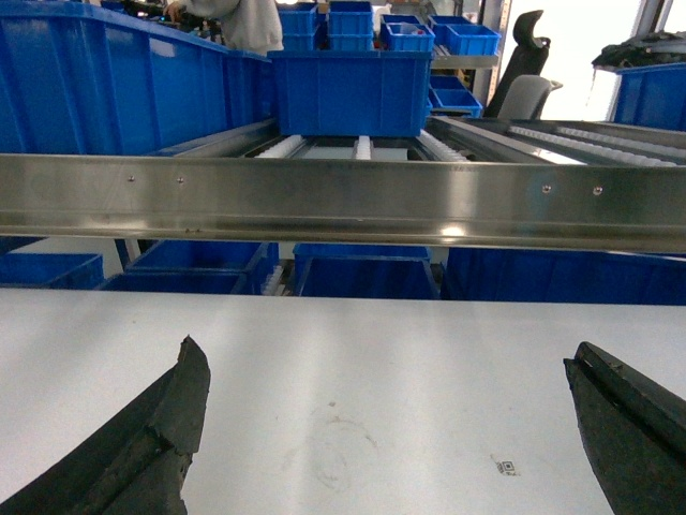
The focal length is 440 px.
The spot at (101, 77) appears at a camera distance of 480 millimeters.
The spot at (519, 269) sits 842 millimeters from the camera.
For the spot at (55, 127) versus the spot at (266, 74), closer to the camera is the spot at (55, 127).
